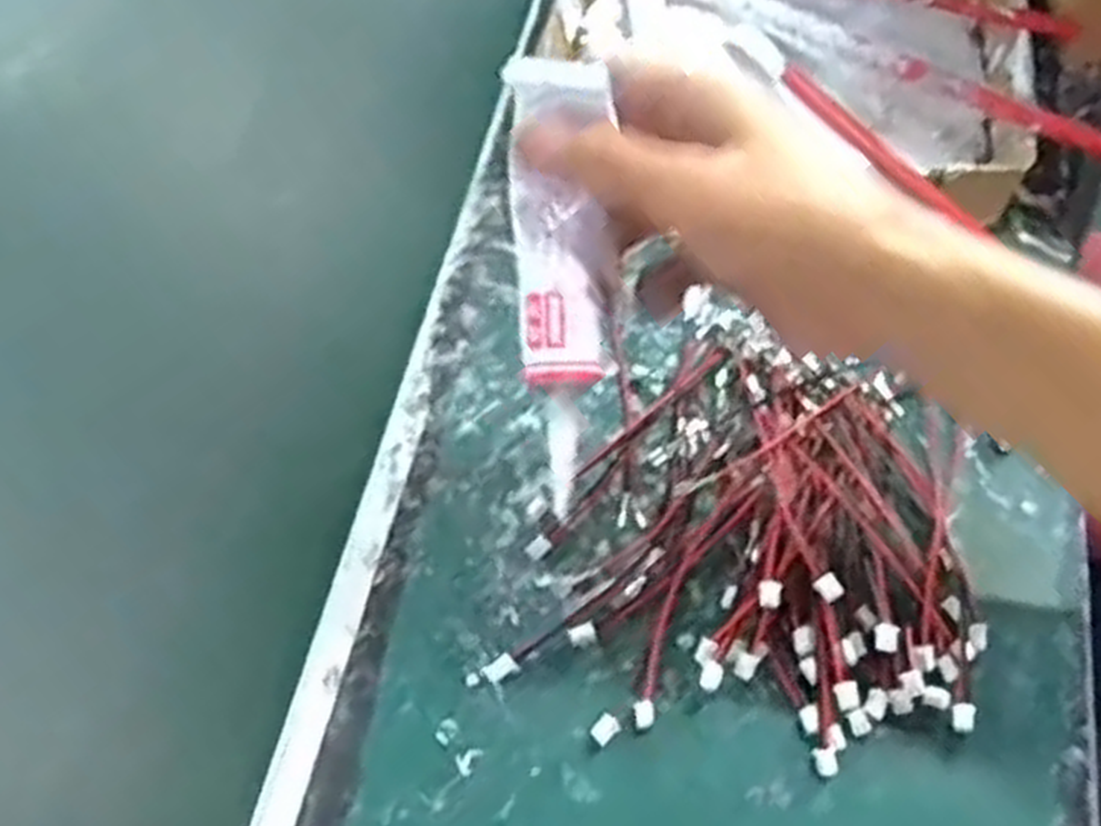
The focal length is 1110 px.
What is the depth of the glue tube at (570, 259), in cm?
34.4
